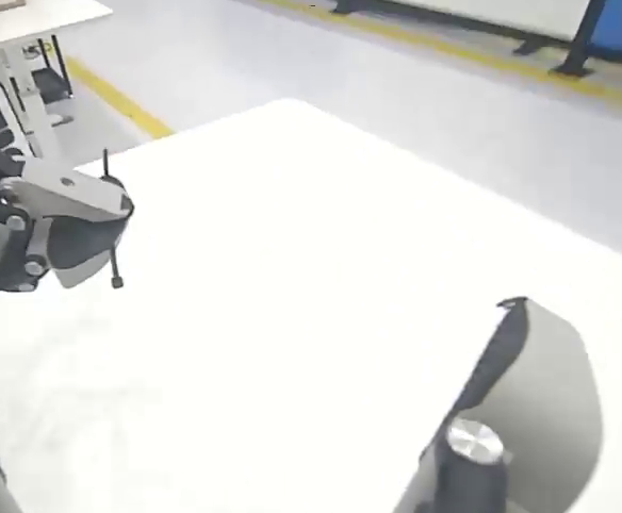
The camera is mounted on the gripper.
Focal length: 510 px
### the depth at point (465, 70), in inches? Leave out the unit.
90.9

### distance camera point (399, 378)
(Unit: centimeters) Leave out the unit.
36.2

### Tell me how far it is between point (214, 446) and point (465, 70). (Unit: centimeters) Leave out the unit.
229.8

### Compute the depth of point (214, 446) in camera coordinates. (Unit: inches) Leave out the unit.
12.1

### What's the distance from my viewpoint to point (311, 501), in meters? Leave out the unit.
0.287

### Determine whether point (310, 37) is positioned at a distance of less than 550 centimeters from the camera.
yes

